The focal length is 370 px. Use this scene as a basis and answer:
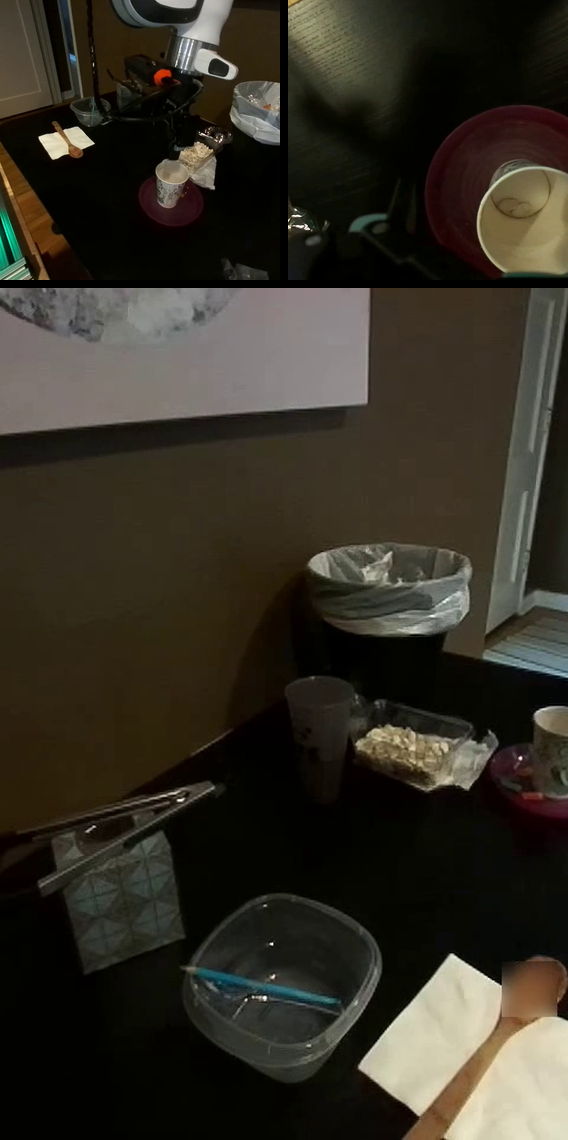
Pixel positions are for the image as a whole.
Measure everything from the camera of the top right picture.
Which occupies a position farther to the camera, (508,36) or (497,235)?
(508,36)

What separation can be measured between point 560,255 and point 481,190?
0.117 metres

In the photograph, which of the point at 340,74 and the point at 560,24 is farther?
the point at 340,74

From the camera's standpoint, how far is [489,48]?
369mm

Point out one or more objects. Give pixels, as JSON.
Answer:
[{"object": "transparent packet", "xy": [296, 217]}]

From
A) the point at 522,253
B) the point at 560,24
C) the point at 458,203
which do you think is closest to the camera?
the point at 522,253

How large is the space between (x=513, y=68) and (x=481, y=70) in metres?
0.031

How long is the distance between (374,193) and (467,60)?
17.3 centimetres

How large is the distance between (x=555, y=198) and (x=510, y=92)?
0.375 ft

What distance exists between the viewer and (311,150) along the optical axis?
1.328 feet

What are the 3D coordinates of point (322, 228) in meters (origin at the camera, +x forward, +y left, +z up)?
(0.410, 0.116, -0.098)

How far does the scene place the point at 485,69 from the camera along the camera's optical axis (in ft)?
1.219

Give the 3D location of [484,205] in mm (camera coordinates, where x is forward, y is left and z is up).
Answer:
(277, -43, -50)

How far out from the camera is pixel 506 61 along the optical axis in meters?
0.368

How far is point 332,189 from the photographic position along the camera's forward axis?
406mm

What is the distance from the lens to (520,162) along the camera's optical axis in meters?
0.369

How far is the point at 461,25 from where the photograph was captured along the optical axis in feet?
1.214

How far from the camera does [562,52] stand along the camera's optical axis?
360 mm
